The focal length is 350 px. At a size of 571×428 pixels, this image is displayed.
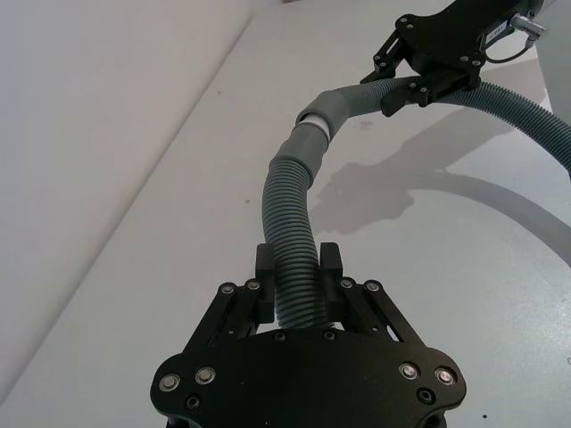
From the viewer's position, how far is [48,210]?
336mm

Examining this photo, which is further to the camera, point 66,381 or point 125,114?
point 125,114

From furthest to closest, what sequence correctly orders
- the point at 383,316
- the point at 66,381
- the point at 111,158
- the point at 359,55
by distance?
the point at 359,55
the point at 111,158
the point at 66,381
the point at 383,316

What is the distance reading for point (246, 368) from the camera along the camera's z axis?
0.335ft

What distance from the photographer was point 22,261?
31.3 cm

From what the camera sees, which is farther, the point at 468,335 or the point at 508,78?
the point at 508,78

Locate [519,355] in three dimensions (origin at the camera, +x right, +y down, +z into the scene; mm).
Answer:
(172, 103, 254)

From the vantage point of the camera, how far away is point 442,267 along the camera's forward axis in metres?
0.312

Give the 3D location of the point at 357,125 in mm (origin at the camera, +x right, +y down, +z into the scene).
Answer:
(96, -119, 465)

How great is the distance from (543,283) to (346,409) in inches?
10.91

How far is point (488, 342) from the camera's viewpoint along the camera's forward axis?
26.4 centimetres

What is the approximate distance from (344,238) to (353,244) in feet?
0.039

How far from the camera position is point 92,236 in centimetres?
39.4

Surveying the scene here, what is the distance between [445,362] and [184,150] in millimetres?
459

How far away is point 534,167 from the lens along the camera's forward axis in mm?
360

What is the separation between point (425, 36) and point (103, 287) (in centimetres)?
37.8

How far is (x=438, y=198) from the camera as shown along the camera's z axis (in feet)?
1.183

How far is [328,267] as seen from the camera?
6.10 inches

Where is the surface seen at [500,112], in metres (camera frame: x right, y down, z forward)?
(0.176, -0.084, 0.285)

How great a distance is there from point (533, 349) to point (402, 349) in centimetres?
21.4

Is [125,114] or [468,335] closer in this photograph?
[468,335]

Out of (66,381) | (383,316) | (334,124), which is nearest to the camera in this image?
(383,316)

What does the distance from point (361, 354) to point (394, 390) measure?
14mm
